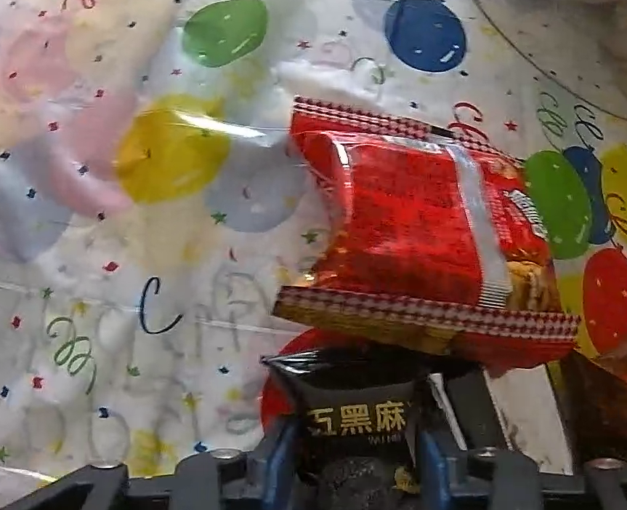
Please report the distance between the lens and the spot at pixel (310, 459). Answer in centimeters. 13.8 cm
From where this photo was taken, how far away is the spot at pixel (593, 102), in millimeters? 254 mm
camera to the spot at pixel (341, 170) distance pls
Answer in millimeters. 168 mm
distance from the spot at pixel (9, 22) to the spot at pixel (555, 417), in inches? 11.4 in
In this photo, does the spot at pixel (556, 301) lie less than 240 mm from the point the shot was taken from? yes
